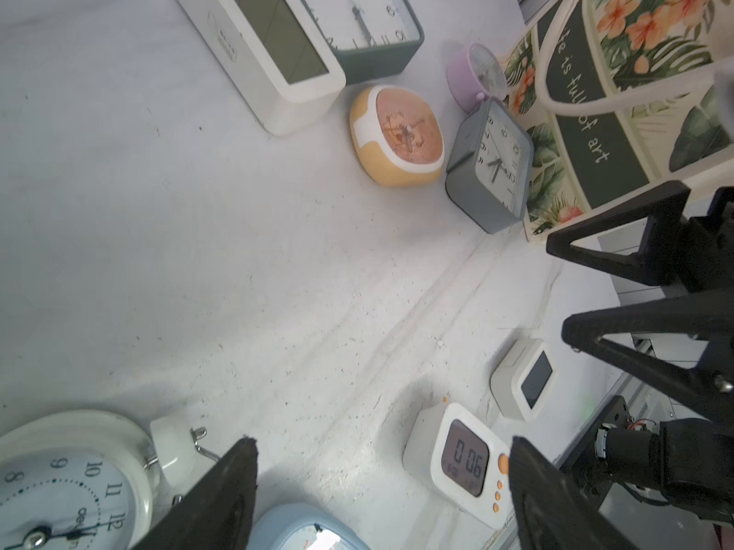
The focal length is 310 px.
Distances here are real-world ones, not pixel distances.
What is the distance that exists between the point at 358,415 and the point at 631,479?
0.384 metres

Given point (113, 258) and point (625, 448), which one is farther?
point (625, 448)

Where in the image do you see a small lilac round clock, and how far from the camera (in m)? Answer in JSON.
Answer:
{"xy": [477, 72], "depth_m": 0.403}

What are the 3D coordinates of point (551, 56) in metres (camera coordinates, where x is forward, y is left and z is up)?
(0.376, -0.228, 0.253)

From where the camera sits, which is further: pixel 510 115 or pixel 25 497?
pixel 510 115

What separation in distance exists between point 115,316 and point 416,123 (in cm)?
29.4

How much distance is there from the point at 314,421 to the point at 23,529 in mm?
146

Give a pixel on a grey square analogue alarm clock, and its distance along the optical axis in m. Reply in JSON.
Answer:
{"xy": [489, 167], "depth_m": 0.362}

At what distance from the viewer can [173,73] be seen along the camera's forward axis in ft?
0.769

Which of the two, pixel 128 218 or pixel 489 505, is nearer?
pixel 128 218

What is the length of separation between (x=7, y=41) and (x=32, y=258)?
12.4 cm

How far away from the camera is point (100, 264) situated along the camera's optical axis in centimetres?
19.0

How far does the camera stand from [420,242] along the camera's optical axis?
1.089 ft

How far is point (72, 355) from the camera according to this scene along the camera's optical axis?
0.574ft

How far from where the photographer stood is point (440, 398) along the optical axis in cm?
30.1

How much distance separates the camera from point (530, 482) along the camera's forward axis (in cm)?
7.7

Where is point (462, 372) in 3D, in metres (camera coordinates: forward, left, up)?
(0.323, -0.101, -0.096)

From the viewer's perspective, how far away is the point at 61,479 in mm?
134

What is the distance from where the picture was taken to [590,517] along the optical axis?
63 millimetres
